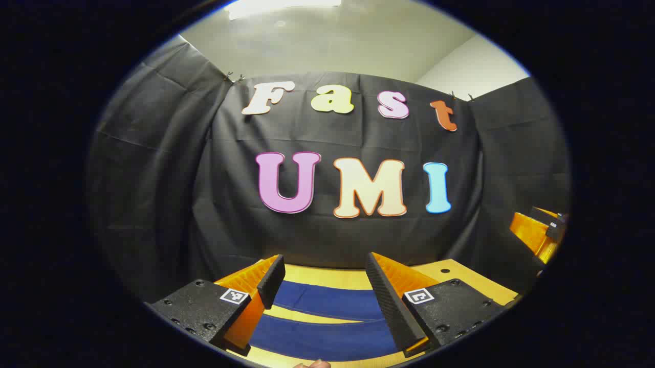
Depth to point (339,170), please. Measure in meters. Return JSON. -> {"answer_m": 0.426}
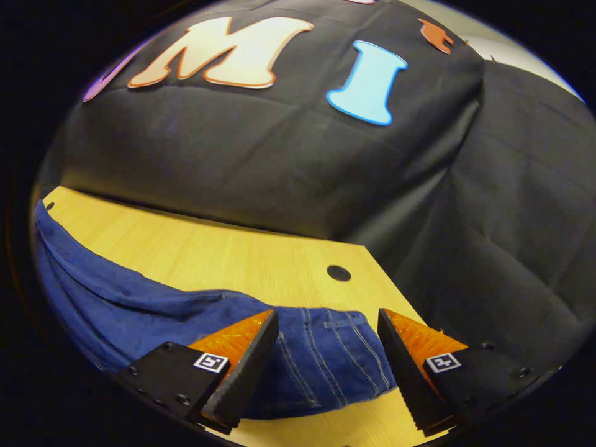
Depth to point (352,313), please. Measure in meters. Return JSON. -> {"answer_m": 0.247}
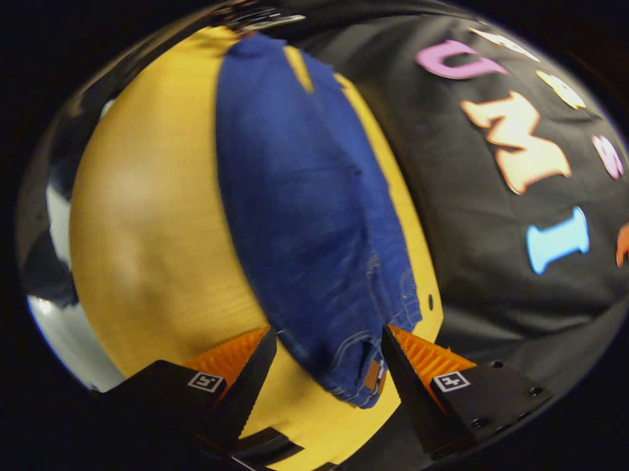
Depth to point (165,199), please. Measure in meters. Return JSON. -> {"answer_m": 0.132}
